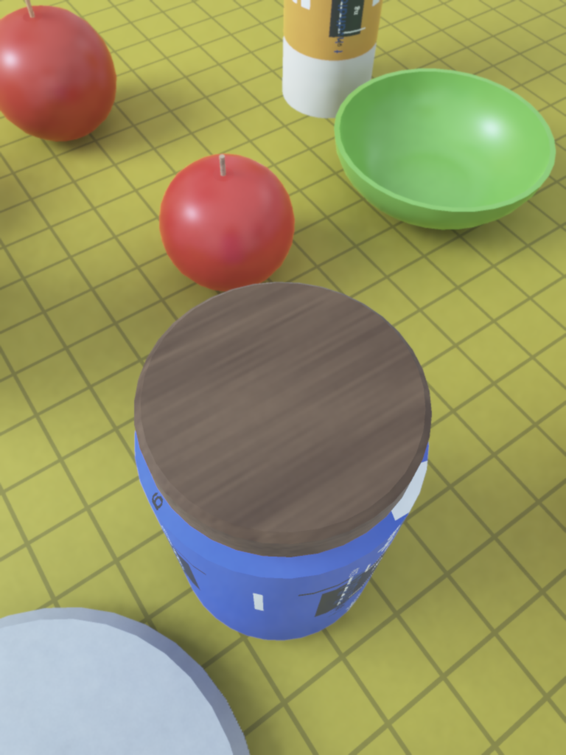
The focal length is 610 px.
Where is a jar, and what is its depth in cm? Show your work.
Position in the image: (281, 451)
Edges: (140, 372), (399, 527)
Apparent size = √((399 − 140)² + (527 − 372)²) = 302 px
Actual size ≈ 7.6 cm
Distance from the camera = focal length × actual size / apparent size = 610 × 7.6 / 302 = 15.4 cm
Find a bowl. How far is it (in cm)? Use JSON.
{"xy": [442, 147], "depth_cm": 38.7}
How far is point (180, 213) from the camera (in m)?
0.28
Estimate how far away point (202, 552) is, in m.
0.15
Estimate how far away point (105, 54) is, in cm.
35.9
